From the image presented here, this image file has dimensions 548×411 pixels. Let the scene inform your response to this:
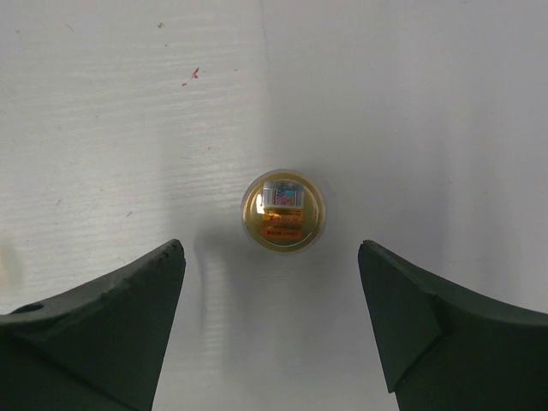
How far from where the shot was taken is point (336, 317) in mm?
165

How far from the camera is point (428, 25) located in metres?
0.158

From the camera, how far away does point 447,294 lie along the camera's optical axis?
8.5 cm

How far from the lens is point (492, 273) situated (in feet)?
0.541

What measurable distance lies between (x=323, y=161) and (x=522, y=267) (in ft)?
0.372

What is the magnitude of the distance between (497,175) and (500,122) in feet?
0.083

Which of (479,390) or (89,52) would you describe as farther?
(89,52)

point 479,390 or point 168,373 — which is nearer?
point 479,390

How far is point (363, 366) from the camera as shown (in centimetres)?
16.7

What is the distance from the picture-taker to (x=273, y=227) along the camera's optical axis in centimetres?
14.9

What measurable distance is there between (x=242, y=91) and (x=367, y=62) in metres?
0.061

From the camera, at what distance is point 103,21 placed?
0.156 m

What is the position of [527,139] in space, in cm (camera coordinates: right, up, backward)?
(12.4, 3.4, -16.1)

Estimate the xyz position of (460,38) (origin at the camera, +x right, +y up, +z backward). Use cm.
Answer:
(8.9, 8.1, -15.8)

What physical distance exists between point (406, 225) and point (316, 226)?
4.7 centimetres

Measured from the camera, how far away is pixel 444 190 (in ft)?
0.532
